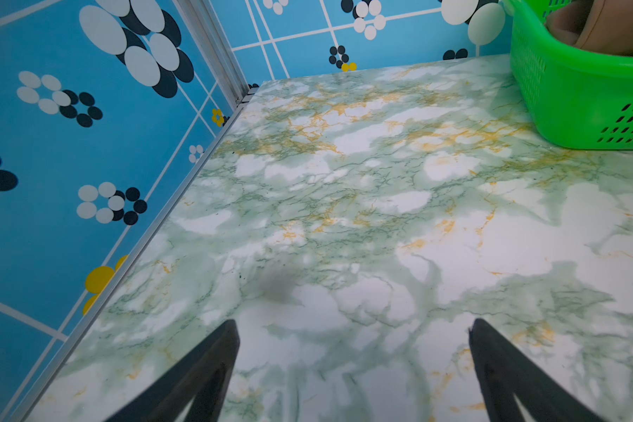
[request] How far would my fingertips travel in a straight line to get to the tan garment @ <610, 27>?
[reply] Distance from the claw tips to the tan garment @ <610, 27> is estimated at 33.2 centimeters.
[request] How far would my fingertips travel in a straight line to get to the green basket @ <599, 100>?
[reply] Distance from the claw tips to the green basket @ <599, 100> is estimated at 26.8 centimeters.
